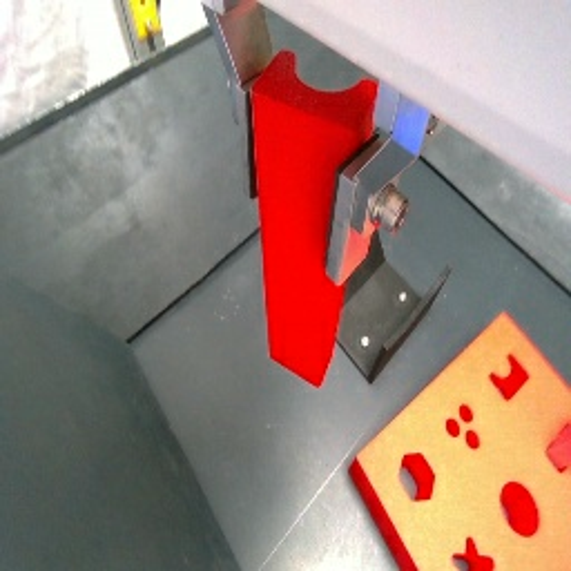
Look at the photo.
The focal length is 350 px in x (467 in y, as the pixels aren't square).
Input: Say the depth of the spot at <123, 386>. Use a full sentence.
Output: Measured from the camera, the spot at <123, 386> is 0.383 m away.
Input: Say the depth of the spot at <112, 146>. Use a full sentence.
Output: Measured from the camera, the spot at <112, 146> is 0.411 m away.
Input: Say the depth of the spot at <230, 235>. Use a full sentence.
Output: Measured from the camera, the spot at <230, 235> is 0.487 m away.
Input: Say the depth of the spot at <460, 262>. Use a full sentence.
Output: Measured from the camera, the spot at <460, 262> is 0.501 m away.
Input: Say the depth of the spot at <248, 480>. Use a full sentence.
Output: Measured from the camera, the spot at <248, 480> is 0.378 m away.
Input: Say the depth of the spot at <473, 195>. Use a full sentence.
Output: Measured from the camera, the spot at <473, 195> is 0.538 m away.
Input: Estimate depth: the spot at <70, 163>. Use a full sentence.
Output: The camera depth at the spot at <70, 163> is 0.393 m.
